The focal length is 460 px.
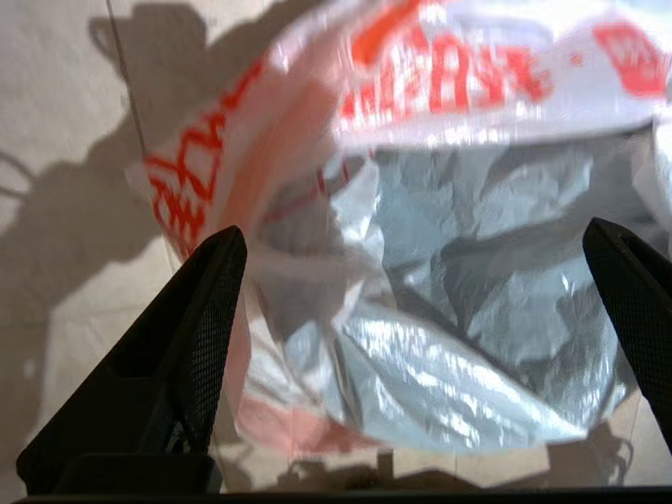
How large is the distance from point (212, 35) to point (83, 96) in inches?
4.62

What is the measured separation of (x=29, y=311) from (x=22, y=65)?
0.218 metres

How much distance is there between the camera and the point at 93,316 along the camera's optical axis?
1.511ft

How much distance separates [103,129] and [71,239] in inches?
4.15

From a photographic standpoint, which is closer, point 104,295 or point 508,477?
point 104,295

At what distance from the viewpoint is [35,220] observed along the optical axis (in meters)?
0.418

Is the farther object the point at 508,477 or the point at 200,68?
the point at 508,477

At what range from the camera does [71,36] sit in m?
0.378

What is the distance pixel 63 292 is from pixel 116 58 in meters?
0.219

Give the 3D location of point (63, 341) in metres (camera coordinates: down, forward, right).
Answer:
(0.088, 0.464, -0.265)

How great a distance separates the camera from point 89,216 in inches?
16.84

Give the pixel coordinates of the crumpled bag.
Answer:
(457, 280)

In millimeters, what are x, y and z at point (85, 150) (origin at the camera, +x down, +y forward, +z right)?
(-87, 407, -213)

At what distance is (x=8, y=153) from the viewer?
394 mm

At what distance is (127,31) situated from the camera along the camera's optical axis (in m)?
0.383

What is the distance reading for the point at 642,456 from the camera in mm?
706

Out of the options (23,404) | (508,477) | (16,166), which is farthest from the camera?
(508,477)

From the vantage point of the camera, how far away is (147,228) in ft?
1.452
